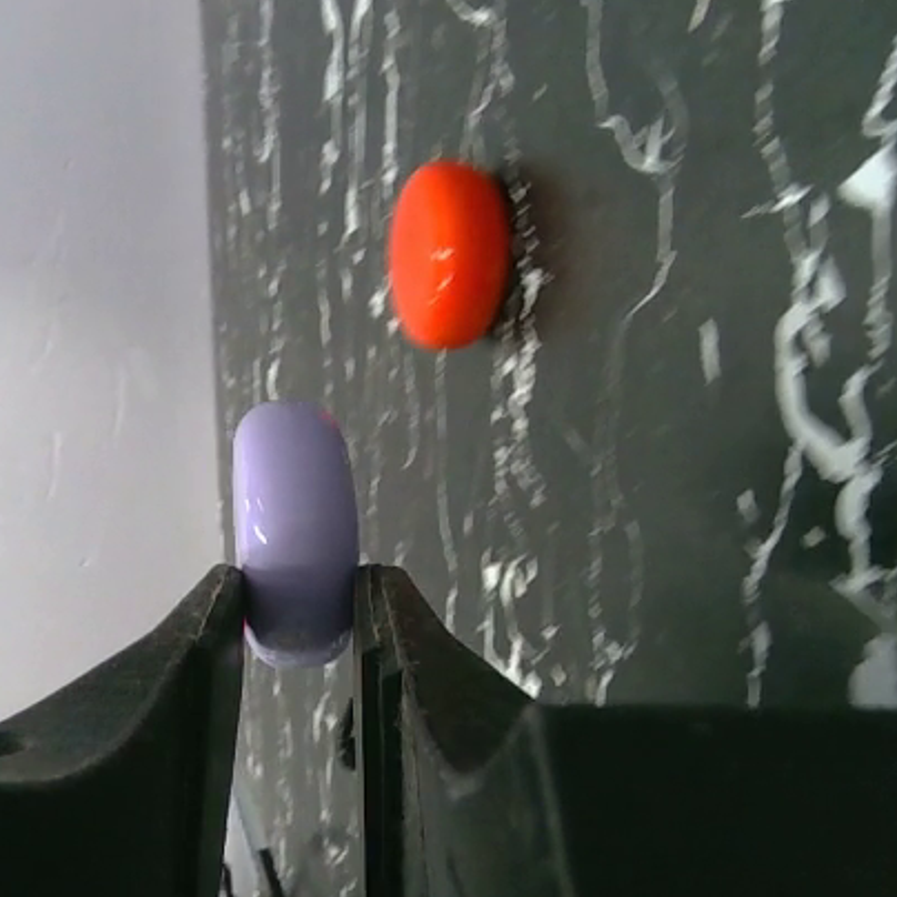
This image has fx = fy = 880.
In the real world, the longest dimension of the lavender earbud is about 4 cm.
To grasp the lavender earbud, the gripper must open about 2 cm.
The lavender earbud is at a depth of 14 cm.
